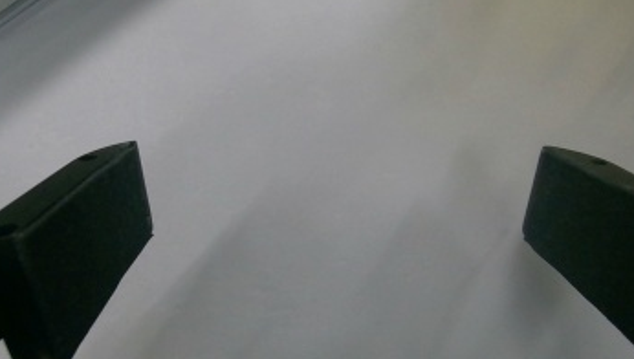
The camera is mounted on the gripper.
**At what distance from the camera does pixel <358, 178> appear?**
13.0 centimetres

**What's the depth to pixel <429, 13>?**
15.2 centimetres

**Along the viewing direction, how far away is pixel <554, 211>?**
8.7 centimetres

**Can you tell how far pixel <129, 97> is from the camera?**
14.9 centimetres

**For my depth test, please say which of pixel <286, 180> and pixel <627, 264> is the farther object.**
pixel <286, 180>

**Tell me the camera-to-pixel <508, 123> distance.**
13.3 centimetres

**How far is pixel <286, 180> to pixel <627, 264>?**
9.0 centimetres

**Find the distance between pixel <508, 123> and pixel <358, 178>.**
5.4 centimetres

